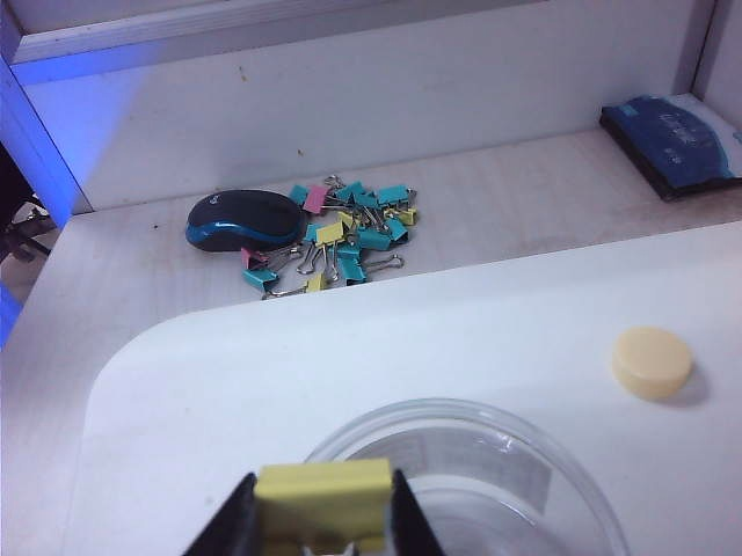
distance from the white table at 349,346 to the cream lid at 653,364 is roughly 5.7 inches
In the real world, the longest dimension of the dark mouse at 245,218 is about 3.9 inches.
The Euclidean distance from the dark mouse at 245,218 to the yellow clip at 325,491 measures 14.0 inches.
